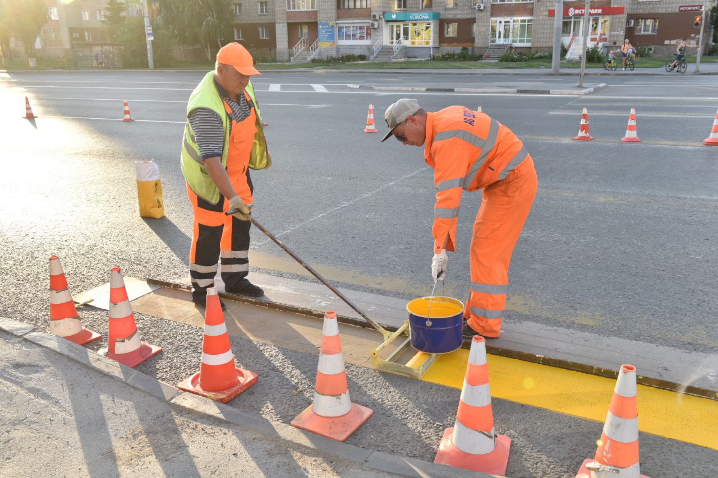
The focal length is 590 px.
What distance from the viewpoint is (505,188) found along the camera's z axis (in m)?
3.80

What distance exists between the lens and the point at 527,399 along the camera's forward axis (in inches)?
130

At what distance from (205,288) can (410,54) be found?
48.9m

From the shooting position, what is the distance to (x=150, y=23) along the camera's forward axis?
4525 centimetres

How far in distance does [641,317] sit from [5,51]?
70.0m

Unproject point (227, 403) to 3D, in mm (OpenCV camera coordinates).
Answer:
(-740, 927, 3326)

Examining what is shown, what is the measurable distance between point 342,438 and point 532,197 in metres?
1.96

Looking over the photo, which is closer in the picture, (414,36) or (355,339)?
(355,339)

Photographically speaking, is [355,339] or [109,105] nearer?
[355,339]

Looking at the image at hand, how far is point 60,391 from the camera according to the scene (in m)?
3.35

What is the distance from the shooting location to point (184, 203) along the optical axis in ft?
24.8

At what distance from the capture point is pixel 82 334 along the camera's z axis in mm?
4090

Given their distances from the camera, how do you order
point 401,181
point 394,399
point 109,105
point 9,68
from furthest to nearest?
point 9,68 → point 109,105 → point 401,181 → point 394,399

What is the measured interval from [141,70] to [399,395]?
43.0 metres

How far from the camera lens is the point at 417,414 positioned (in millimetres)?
3176

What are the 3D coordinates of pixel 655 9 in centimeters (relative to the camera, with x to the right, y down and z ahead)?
(2204, -1706, 4397)

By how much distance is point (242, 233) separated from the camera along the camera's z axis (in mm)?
4781

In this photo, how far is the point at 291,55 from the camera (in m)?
54.4

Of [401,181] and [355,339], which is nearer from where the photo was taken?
[355,339]

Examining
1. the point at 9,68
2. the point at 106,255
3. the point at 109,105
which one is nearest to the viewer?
the point at 106,255

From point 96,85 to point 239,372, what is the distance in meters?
27.8

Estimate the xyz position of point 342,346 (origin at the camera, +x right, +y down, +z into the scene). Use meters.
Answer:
(-0.11, 0.72, 3.95)

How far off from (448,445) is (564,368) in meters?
1.16
